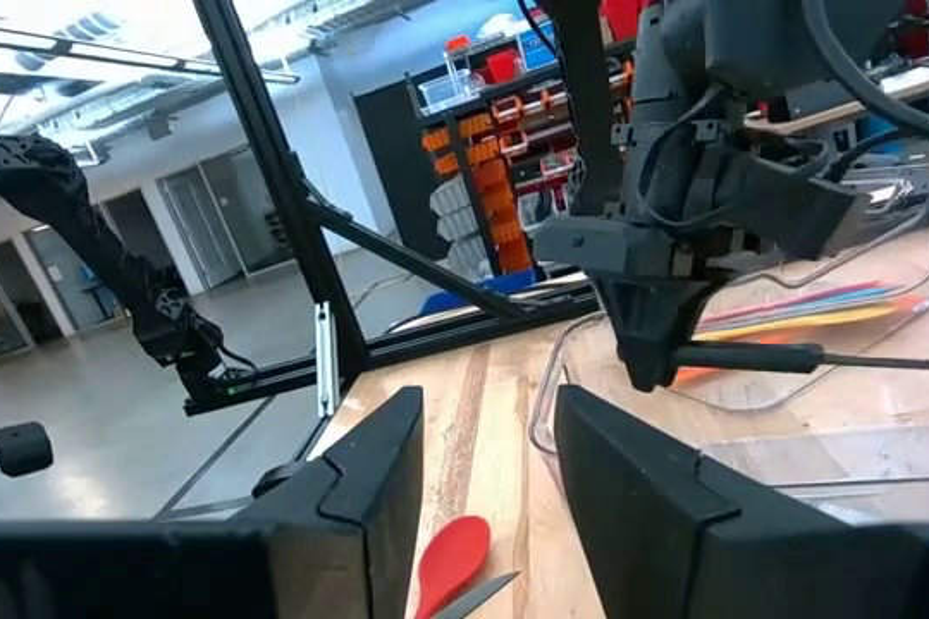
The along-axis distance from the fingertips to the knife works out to 137 millimeters.
